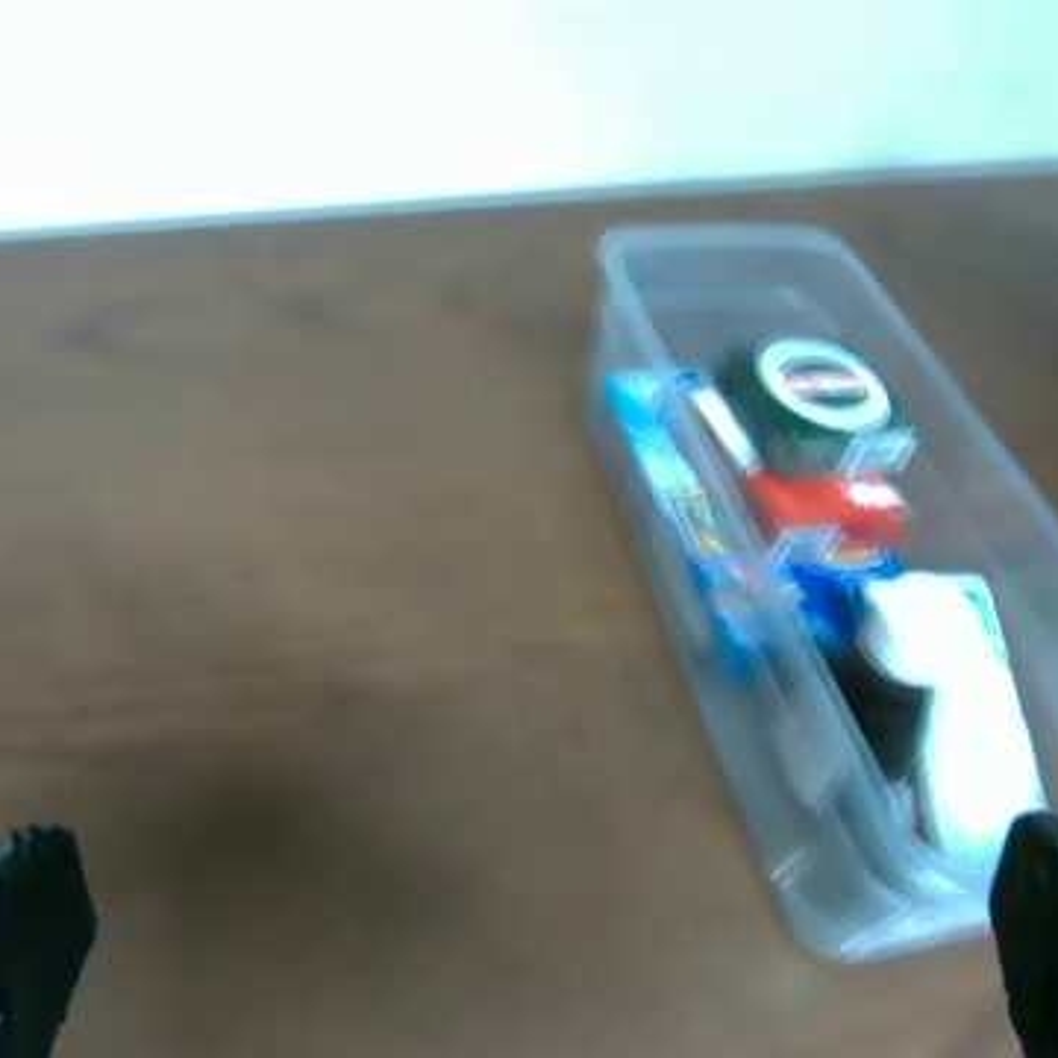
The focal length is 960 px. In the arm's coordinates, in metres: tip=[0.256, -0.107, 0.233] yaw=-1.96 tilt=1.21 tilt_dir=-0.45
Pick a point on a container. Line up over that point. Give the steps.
Container: pixel (709, 289)
Where the gripper would land: below the picture
Offset right in the picture ≈ 0.125 m
Offset up in the picture ≈ 0.373 m
Picture right, in the arm's axes = (cos(yaw), sin(yaw)) = (cos(-1.96), sin(-1.96)) = (-0.379, -0.925)
Picture up, in the arm's axes = (-sin(yaw), cos(yaw)) = (0.925, -0.379)
Move = offset right · picture right + offset up · picture up = 0.125 · (-0.379, -0.925) + 0.373 · (0.925, -0.379) = (0.298, -0.257) m
Goal = tip + move = (0.256, -0.107) + (0.298, -0.257) = (0.554, -0.364) m
Distance to move = √(0.298² + (-0.257)²) = 0.394 m
Lined up before the move (within 0.02 m)? 0.394 ≥ 0.02, so no
